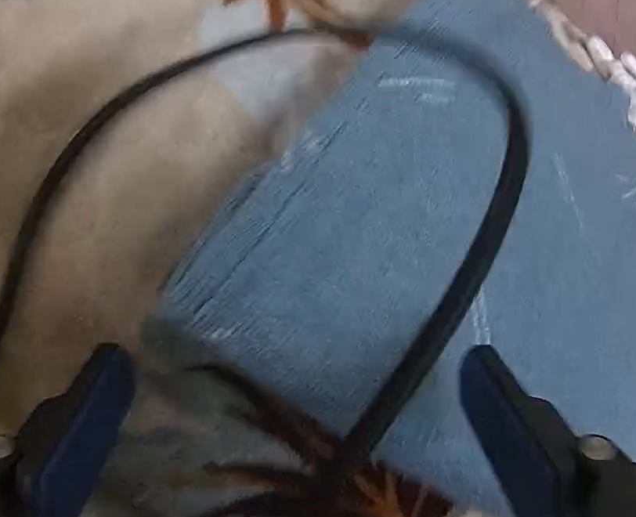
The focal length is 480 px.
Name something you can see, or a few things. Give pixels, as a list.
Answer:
- blue garment (450, 231)
- black cable (489, 215)

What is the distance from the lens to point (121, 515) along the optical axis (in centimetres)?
9.5

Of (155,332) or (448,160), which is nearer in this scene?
(155,332)

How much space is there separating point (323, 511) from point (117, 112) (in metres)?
0.130

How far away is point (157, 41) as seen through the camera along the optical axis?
134mm

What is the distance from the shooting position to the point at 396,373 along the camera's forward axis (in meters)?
0.130

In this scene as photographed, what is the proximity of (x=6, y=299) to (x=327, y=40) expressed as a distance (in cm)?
14.7

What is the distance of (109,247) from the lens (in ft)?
0.369

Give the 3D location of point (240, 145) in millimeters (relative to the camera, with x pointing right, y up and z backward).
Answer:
(-23, 34, -141)

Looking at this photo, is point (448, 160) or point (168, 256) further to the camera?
point (448, 160)

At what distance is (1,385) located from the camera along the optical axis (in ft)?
0.295

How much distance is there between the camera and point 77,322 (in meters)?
0.104

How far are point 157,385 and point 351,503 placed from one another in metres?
0.069

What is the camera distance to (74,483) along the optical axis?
0.072 metres

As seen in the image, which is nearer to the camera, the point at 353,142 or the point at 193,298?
the point at 193,298

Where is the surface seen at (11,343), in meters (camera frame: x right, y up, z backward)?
(-0.071, -0.021, -0.094)

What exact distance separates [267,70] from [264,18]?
0.080 ft

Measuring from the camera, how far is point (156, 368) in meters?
0.115
